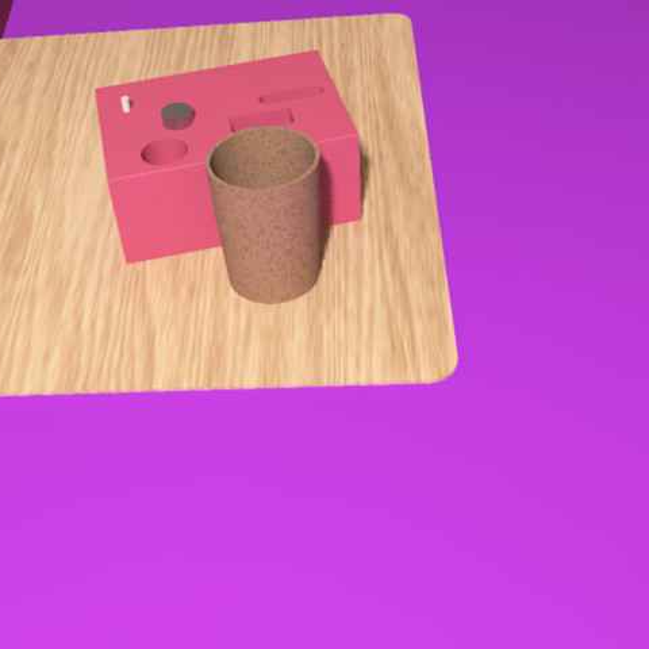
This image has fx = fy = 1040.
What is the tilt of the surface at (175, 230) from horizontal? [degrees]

Approx. 90°.

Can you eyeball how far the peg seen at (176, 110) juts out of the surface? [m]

Approx. 0.009 meters.

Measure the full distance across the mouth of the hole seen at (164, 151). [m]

Approx. 0.031 meters.

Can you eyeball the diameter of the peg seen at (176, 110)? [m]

Approx. 0.021 meters.

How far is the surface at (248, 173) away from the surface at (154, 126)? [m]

Approx. 0.080 meters.

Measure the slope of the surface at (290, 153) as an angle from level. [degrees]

Approx. 88°.

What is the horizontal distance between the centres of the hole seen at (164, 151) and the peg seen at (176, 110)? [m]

Approx. 0.035 meters.

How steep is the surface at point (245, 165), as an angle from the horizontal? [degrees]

Approx. 88°.

